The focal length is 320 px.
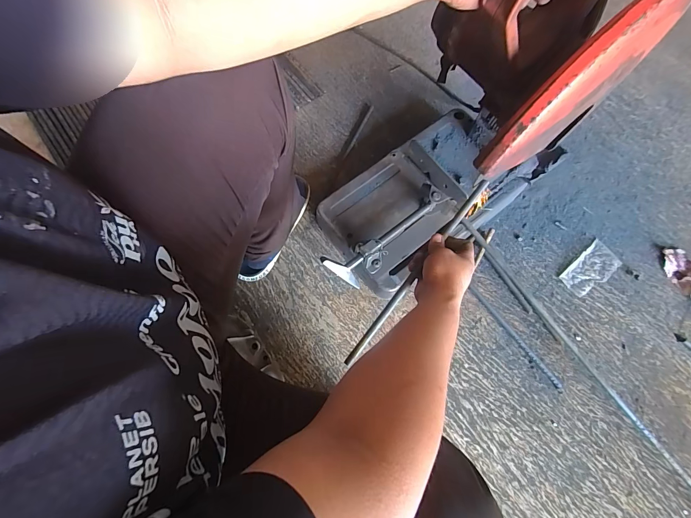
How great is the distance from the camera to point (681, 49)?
89.5 cm

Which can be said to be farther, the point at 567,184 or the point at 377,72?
the point at 377,72

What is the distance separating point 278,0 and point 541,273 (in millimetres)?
737

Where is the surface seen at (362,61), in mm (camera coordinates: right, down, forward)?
(46, -549, 897)

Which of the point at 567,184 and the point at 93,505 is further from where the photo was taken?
the point at 567,184

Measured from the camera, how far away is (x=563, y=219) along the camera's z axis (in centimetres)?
77.6

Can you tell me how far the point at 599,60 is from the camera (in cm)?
29.4

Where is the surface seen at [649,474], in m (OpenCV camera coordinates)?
(0.585, 0.417, 0.623)

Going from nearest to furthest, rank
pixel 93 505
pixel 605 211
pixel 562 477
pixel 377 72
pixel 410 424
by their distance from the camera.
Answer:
1. pixel 93 505
2. pixel 410 424
3. pixel 562 477
4. pixel 605 211
5. pixel 377 72

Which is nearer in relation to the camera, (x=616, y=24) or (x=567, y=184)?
(x=616, y=24)

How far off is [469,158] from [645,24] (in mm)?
451

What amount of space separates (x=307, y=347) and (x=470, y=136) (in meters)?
0.60

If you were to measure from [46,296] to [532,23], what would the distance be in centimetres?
51.8

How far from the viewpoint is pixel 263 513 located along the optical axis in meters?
0.15

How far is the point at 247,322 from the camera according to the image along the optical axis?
698mm

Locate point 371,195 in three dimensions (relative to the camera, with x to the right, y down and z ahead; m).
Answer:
(0.057, -0.142, 0.718)

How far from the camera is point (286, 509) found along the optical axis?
15.3 centimetres

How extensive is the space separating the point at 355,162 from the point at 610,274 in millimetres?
641

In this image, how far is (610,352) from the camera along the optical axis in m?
0.69

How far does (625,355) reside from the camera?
0.68 metres

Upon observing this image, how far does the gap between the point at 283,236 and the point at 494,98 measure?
0.43 metres

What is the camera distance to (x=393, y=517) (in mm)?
189

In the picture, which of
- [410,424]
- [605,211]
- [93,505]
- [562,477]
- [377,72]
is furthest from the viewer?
[377,72]
